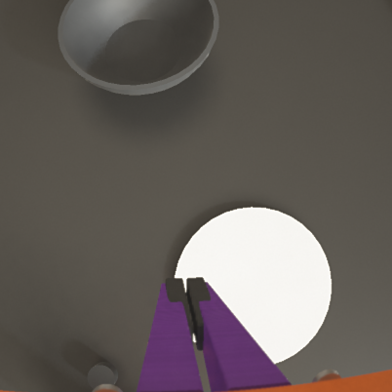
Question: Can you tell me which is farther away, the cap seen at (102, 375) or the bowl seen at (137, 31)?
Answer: the bowl

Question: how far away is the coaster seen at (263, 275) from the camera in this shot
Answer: approx. 22.8 centimeters

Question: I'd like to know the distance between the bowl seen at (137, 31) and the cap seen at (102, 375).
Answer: approx. 21.9 centimeters

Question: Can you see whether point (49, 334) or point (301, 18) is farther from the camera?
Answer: point (301, 18)

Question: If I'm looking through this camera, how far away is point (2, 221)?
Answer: approx. 23.7 centimeters

